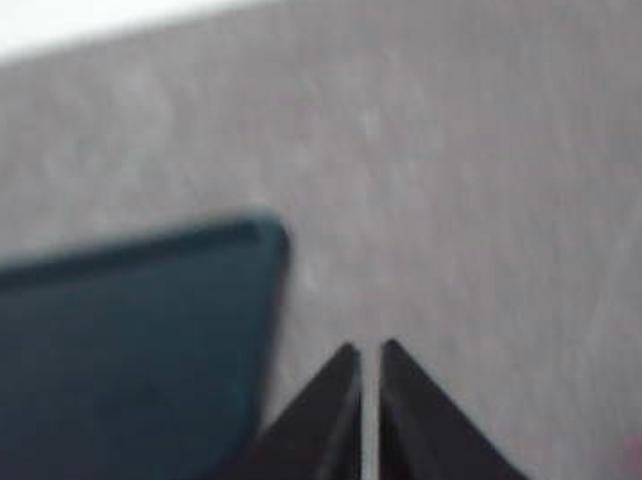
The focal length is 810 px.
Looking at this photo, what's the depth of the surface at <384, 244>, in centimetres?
~37.8 centimetres.
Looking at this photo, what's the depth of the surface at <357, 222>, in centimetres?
~39.8 centimetres.
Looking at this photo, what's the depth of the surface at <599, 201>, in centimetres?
~35.9 centimetres.
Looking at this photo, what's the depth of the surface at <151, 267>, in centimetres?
~41.4 centimetres.
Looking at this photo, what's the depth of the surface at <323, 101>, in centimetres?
~51.7 centimetres.
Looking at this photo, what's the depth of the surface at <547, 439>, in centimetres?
~27.0 centimetres.
